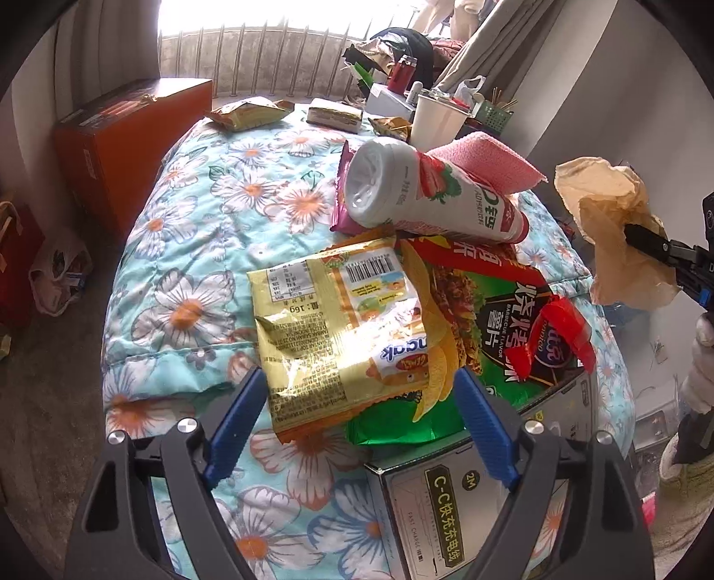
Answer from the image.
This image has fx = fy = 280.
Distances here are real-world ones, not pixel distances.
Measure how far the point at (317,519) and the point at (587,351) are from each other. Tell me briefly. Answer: 21.9 centimeters
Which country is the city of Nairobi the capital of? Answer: Nairobi is the capital of Kenya.
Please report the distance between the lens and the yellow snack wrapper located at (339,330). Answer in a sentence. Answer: Its depth is about 13.5 centimeters.
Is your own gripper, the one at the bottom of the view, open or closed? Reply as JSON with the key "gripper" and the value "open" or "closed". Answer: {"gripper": "open"}
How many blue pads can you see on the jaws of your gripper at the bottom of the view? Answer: There are two blue pads, one on each jaw.
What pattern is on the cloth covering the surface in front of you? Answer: The cloth has a pattern of large flowers with orange centres.
